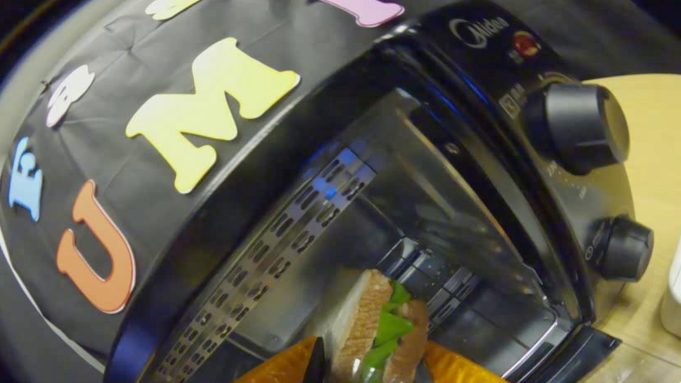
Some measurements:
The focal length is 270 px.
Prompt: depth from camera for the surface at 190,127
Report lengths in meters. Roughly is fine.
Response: around 0.49 meters

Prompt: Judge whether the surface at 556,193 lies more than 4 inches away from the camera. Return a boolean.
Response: false

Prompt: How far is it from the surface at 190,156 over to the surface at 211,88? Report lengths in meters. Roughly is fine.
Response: around 0.18 meters

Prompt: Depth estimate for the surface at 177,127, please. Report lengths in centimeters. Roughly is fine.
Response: around 49 centimeters

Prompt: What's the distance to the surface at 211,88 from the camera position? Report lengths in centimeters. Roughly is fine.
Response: around 50 centimeters

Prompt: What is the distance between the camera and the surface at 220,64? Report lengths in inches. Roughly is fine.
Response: around 20 inches

